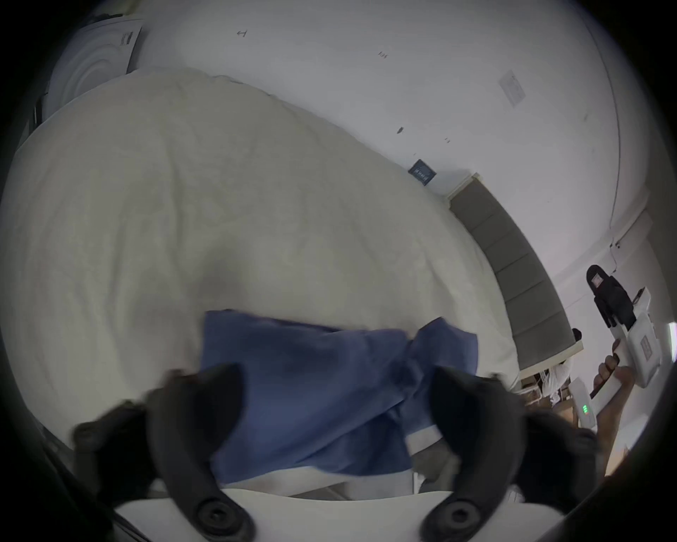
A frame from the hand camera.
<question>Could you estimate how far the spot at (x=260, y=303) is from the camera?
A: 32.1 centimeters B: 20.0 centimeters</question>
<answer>B</answer>
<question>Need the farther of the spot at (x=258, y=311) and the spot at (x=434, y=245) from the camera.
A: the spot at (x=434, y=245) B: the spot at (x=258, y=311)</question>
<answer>A</answer>
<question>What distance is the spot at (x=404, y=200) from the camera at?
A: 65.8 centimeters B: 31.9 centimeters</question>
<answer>A</answer>
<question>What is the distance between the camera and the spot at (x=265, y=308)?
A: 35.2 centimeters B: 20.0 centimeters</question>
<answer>B</answer>
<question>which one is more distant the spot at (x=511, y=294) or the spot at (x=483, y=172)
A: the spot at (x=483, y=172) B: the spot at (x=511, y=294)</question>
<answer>A</answer>
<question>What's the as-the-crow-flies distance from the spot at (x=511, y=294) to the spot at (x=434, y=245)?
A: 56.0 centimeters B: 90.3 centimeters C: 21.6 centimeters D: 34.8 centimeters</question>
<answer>A</answer>
